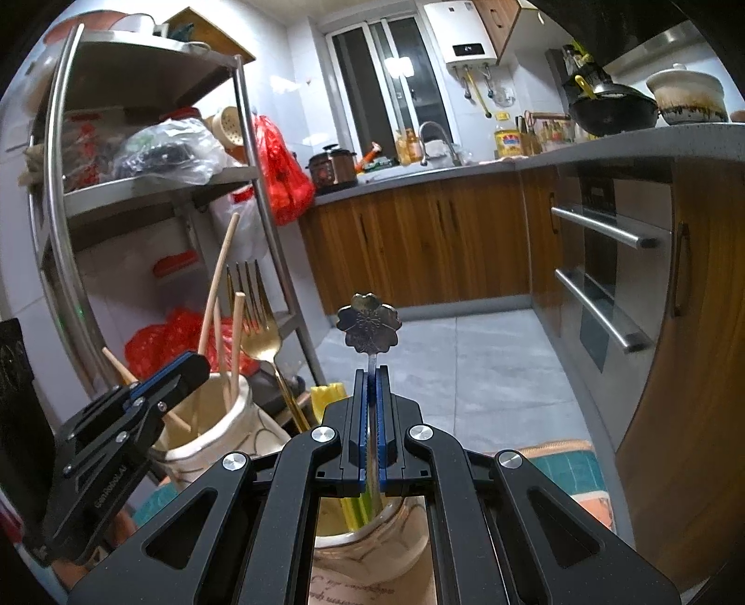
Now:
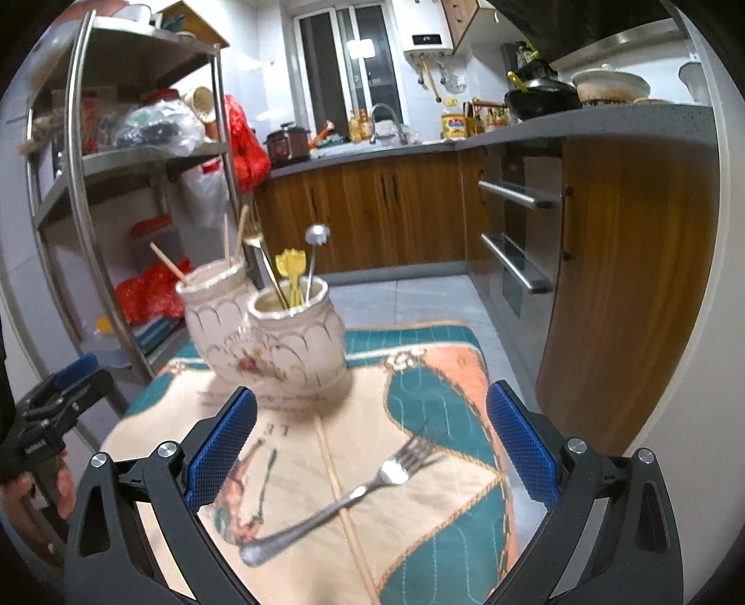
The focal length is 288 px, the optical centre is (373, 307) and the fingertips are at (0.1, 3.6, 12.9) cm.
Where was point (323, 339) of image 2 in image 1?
[398, 551]
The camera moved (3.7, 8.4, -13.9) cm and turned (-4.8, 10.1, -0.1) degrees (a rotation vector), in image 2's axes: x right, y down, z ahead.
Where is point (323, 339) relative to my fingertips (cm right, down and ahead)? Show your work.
In image 1: (398, 551)
Lens distortion: too large to triangulate
Depth by eye ≈ 25.4 cm
Right of the camera = (x − centre x) × depth ÷ focal length = (323 − 373) × 25.4 ÷ 288 = -4.4 cm
Down from the camera = (y − centre y) × depth ÷ focal length = (339 − 307) × 25.4 ÷ 288 = 2.8 cm
Offset = (right, down, depth) − fingertips = (-4.4, 2.8, 25.4) − (0.1, 3.6, 12.9) = (-4.5, -0.8, 12.5) cm
Is that point where the fingertips would close? no
